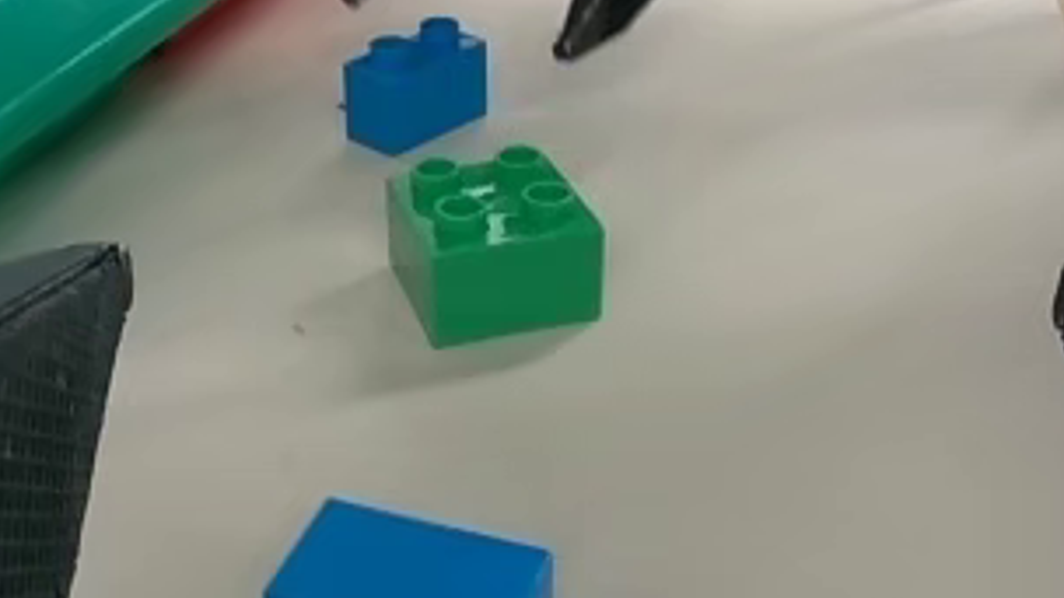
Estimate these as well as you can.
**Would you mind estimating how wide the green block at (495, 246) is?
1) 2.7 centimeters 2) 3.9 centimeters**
2)

